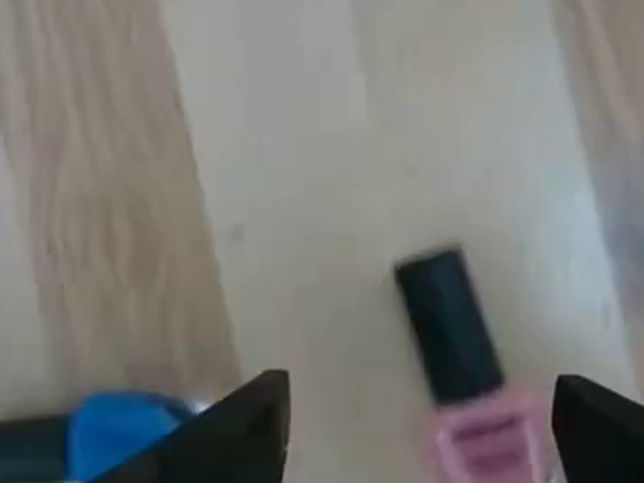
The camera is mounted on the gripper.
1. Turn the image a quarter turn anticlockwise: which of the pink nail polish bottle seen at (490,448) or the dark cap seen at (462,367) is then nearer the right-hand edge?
the pink nail polish bottle
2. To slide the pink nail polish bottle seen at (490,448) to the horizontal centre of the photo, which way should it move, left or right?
left
